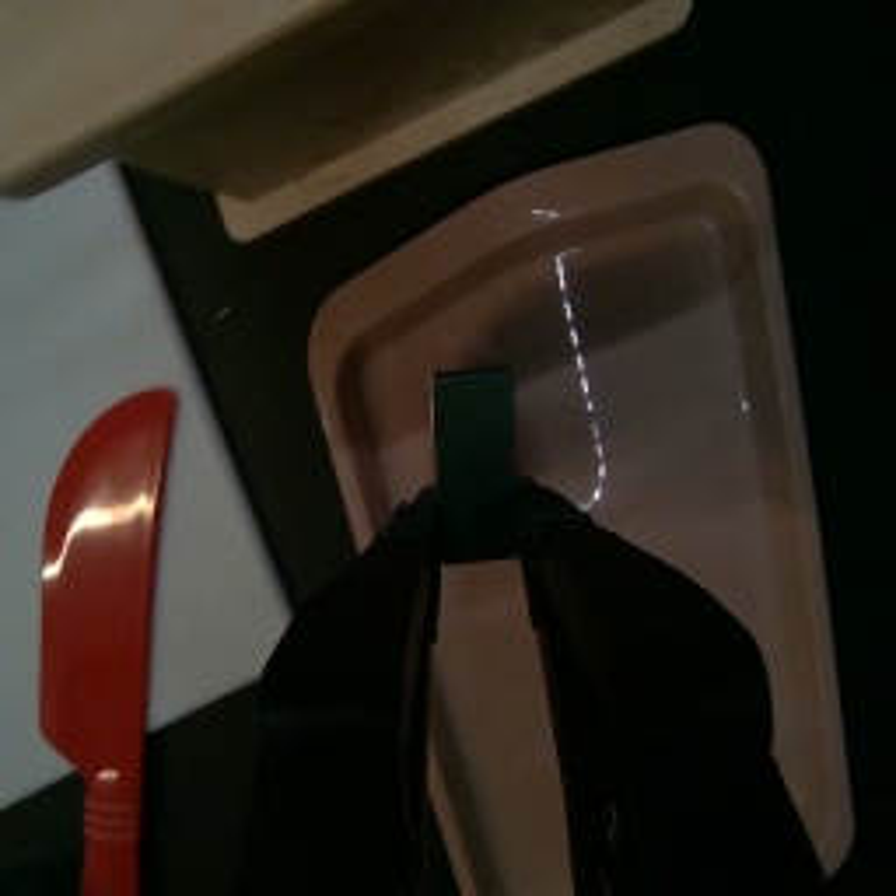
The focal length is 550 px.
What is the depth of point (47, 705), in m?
0.203
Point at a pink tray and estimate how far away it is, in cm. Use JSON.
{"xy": [698, 316], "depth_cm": 17.9}
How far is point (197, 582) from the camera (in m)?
0.197
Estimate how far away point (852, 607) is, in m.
0.197
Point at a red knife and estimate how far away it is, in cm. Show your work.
Position in the image: (106, 561)
Edges: (42, 635), (147, 643)
Apparent size = sqrt((147 - 42)^2 + (643 - 635)^2) = 105 px
Physical size ≈ 3.9 cm
Distance from the camera = focal length * physical size / apparent size = 550 * 3.9 / 105 = 20.4 cm
